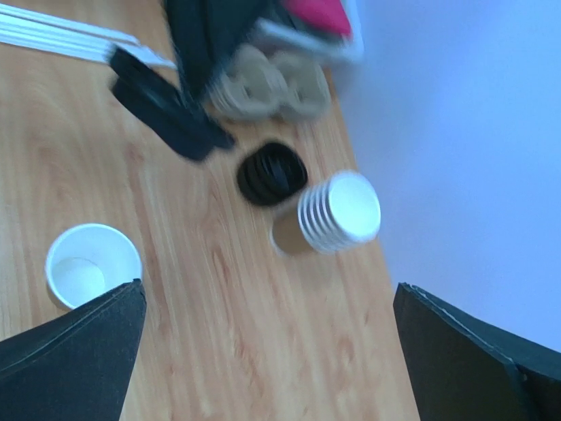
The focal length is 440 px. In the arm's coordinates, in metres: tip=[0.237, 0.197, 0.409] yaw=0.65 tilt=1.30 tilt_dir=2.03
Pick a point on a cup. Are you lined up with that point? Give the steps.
Cup: at (94, 259)
Going straight down, the gripper lands at: (63, 370)
Offset right in the picture ≈ 0.000 m
Offset up in the picture ≈ 0.099 m
Picture right, in the arm's axes = (cos(yaw), sin(yaw)) = (cos(0.65), sin(0.65)) = (0.796, 0.605)
Picture up, in the arm's axes = (-sin(yaw), cos(yaw)) = (-0.605, 0.796)
Move = offset right * picture right + offset up * picture up = 0.000 * (0.796, 0.605) + 0.099 * (-0.605, 0.796) = (-0.060, 0.079) m
Target = tip + move = (0.237, 0.197) + (-0.060, 0.079) = (0.177, 0.276) m
Distance to move = sqrt((-0.060)^2 + 0.079^2) = 0.099 m
Lined up (within 0.02 m)? 0.099 >= 0.02, so no
